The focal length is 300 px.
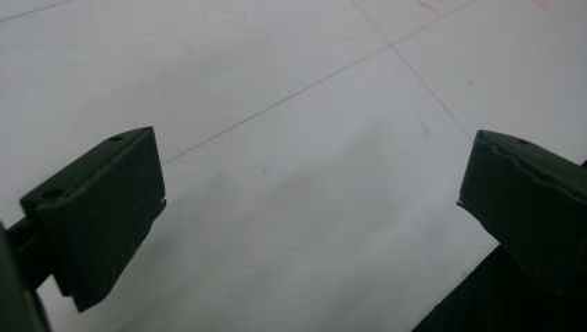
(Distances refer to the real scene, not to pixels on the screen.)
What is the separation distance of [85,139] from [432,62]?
0.169 metres

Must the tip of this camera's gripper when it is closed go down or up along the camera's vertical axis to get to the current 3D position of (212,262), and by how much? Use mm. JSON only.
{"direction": "down", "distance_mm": 40}

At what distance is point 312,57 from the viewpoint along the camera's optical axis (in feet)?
0.489

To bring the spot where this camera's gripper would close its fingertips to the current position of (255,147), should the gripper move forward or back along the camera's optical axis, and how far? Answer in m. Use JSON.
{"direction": "forward", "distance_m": 0.020}

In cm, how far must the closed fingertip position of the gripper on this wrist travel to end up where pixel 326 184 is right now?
2.5

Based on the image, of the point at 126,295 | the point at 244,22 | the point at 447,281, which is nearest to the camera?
the point at 126,295

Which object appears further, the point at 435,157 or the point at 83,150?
the point at 435,157

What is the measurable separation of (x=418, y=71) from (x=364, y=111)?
1.68 inches

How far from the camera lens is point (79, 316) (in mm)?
96

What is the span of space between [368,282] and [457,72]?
12.3 cm

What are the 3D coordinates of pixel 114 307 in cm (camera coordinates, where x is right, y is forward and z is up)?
(-6.0, 9.9, -4.7)

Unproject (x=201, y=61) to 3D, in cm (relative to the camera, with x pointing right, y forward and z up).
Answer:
(-4.2, 13.7, 4.8)

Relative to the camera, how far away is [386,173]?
0.134 metres

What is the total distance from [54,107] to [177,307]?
0.092m

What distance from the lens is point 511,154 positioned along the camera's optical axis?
71mm

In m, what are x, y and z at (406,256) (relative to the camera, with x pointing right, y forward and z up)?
(0.046, 0.123, -0.037)

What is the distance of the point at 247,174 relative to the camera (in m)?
0.123

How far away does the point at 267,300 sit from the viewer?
0.354 ft

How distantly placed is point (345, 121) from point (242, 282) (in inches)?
3.23

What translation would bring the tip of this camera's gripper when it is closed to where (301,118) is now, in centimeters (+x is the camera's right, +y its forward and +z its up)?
(-0.1, 2.8, 1.7)

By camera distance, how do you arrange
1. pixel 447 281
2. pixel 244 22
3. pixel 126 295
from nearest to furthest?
pixel 126 295, pixel 447 281, pixel 244 22

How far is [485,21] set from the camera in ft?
0.592

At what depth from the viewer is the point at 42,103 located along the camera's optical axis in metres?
0.118

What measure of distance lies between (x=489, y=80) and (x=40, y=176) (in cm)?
21.4

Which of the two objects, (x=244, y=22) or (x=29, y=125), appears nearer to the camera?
(x=29, y=125)

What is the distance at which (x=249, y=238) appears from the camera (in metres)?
0.114
